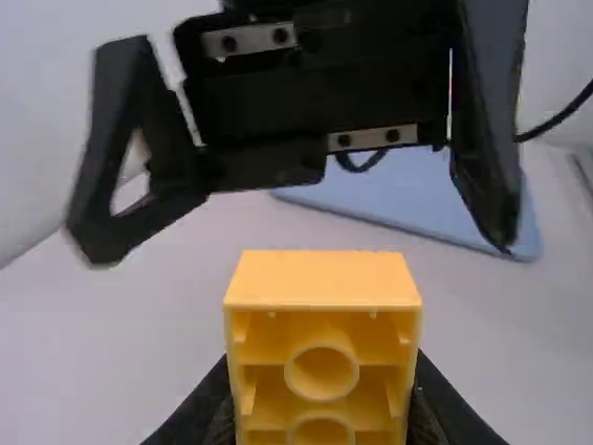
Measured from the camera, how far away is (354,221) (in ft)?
1.845

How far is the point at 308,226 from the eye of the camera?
0.546m

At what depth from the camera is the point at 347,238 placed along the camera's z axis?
0.529 m

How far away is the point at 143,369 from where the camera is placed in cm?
36.1

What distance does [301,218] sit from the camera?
0.559m

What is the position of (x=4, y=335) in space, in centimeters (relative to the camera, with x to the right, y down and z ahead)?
(-26.3, 10.2, 38.3)

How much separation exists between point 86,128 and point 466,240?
0.518 meters

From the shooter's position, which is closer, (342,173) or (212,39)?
(212,39)

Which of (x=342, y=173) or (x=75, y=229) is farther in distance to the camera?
(x=342, y=173)

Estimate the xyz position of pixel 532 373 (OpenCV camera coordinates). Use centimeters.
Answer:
(22.5, 14.4, 37.7)

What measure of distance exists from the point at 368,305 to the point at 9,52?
502mm

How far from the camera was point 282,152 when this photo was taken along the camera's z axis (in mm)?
159

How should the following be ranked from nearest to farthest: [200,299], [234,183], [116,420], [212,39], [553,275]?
[212,39] < [234,183] < [116,420] < [200,299] < [553,275]

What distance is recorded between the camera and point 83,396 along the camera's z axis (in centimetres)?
33.8

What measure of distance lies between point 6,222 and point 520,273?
603 mm

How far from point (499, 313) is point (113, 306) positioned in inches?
15.95

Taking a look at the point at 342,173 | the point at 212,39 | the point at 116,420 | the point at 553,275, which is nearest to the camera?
the point at 212,39

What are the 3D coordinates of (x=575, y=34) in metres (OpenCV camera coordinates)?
(0.504, -0.341, 0.699)

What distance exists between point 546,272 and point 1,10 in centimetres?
66.6

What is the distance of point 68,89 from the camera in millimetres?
499

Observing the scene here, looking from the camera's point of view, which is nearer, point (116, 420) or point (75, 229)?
point (75, 229)

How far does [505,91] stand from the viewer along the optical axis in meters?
0.094

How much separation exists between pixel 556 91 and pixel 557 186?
8.40 inches
